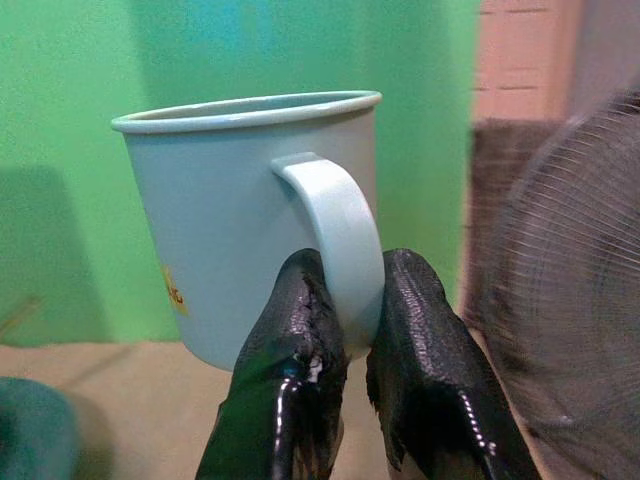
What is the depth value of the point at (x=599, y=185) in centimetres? The depth is 37.7 centimetres.
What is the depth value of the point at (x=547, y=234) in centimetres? The depth is 39.7 centimetres.
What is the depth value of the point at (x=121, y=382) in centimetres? The depth is 32.4 centimetres.
